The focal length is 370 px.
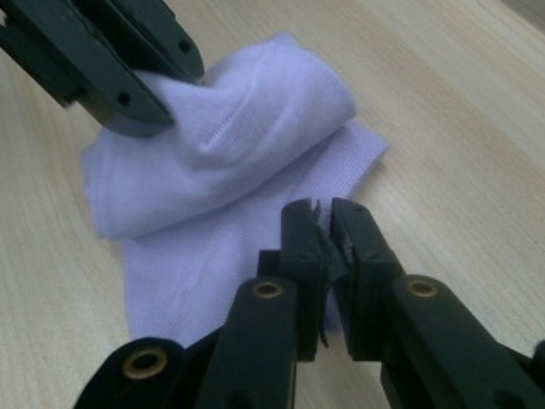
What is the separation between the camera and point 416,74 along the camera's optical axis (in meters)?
0.140

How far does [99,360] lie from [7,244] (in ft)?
0.199

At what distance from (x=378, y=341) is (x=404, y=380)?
1.1cm

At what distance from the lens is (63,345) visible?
0.125 meters

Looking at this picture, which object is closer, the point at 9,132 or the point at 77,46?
the point at 77,46

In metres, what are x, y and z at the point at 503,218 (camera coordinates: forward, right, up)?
(0.115, 0.074, -0.005)

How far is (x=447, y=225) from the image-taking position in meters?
0.118

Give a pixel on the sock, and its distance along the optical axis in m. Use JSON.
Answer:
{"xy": [252, 128], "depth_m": 0.101}

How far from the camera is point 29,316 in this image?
0.429 feet

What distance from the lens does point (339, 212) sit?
0.090 meters

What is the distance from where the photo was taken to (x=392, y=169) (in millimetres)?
128

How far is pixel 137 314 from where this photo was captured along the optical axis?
11.3 centimetres

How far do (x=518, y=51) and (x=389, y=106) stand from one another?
0.178 feet

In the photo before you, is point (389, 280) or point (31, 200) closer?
point (389, 280)

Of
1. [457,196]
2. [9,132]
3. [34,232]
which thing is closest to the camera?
[457,196]

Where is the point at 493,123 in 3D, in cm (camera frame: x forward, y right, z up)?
(12.7, 7.8, 2.9)

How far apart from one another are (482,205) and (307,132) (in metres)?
0.063

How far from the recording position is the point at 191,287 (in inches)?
4.03
